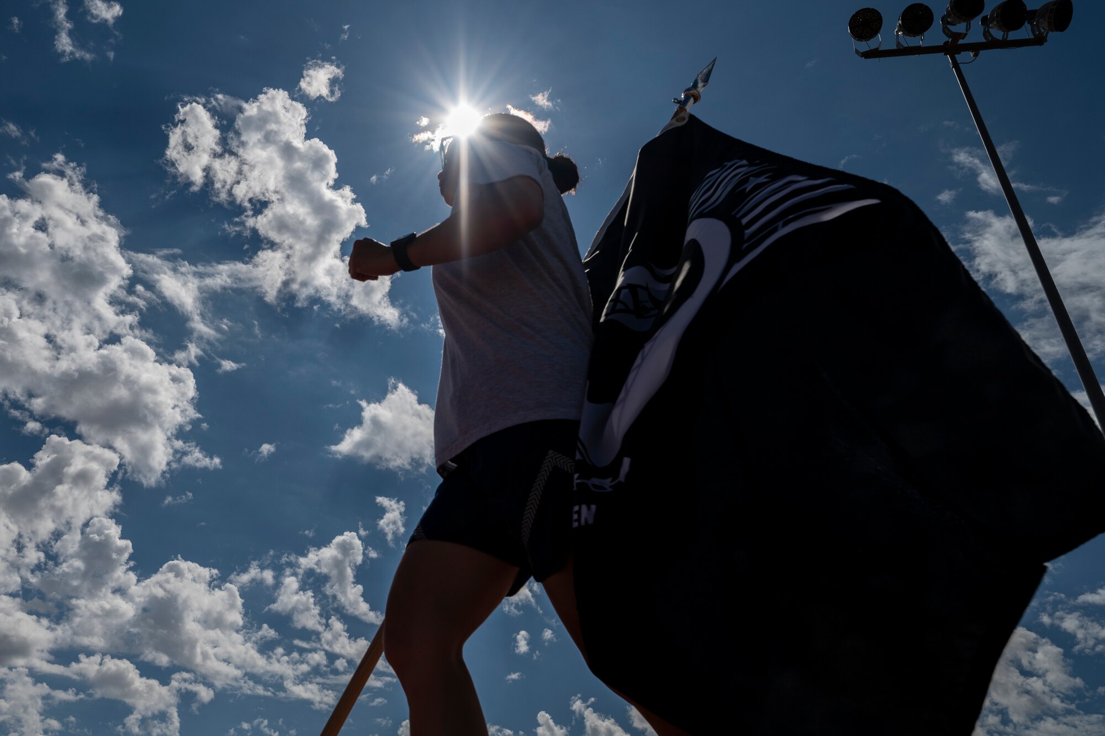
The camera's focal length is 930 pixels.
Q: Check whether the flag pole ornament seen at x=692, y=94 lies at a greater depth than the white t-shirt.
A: yes
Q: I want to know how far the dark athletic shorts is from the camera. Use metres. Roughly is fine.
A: 1.6 meters
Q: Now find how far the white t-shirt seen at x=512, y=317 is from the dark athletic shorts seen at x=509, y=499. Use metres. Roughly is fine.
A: 0.4 meters
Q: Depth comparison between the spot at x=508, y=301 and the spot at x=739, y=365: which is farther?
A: the spot at x=508, y=301
